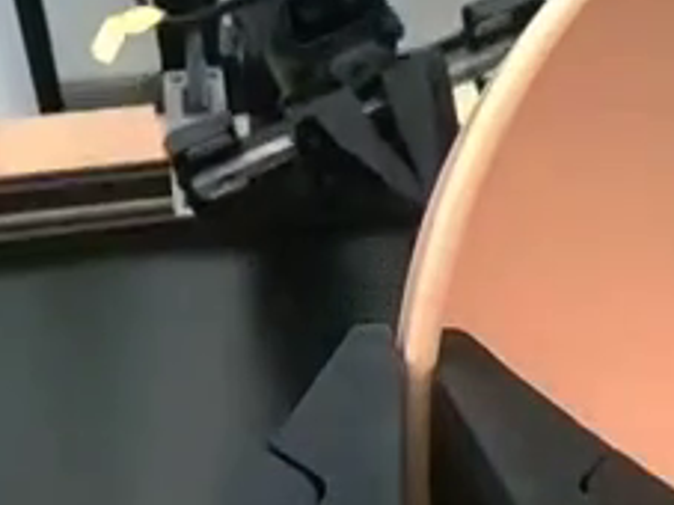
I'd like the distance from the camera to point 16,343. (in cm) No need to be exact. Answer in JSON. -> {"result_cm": 57}
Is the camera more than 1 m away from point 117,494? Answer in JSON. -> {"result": false}
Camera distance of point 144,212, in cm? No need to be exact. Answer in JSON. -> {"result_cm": 65}
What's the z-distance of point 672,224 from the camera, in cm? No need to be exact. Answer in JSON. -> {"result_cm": 14}
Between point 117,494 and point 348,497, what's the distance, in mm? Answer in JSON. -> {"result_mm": 448}
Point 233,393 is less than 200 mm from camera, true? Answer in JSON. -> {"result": false}
